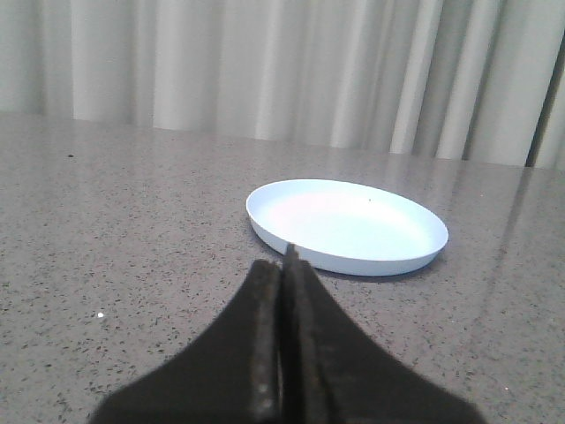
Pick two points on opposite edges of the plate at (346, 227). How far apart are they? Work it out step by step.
Actual span: about 17.3 cm
Edge pixels: (247, 211), (445, 244)
Apparent span = sqrt((445 - 247)^2 + (244 - 211)^2) = 201 px
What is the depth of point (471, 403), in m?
0.224
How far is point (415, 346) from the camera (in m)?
0.261
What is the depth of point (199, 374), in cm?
6.5
